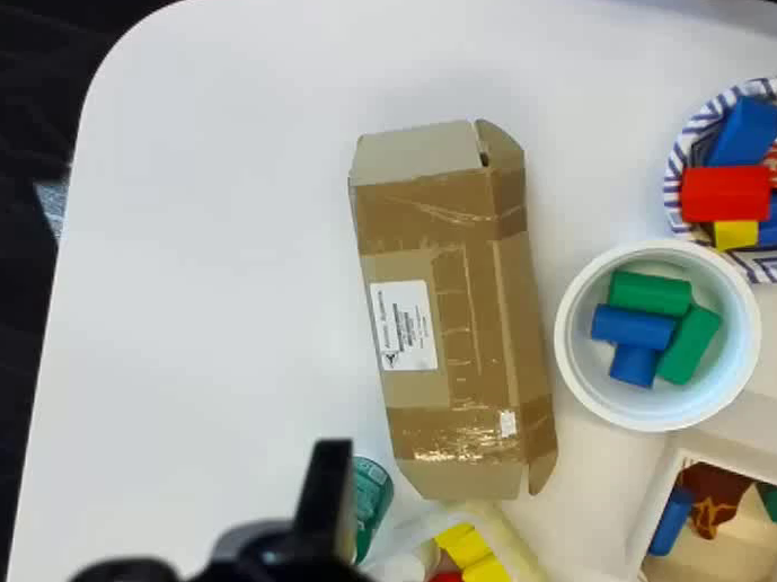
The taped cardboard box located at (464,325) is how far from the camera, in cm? Close to 65.9 centimetres.
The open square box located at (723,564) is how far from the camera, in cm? Close to 73.6 centimetres.
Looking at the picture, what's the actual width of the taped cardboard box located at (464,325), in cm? Around 13.8 centimetres across.
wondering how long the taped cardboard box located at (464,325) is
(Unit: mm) Around 313 millimetres long.
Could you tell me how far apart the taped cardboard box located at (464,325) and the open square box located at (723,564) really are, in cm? I'd say 32.3 centimetres.
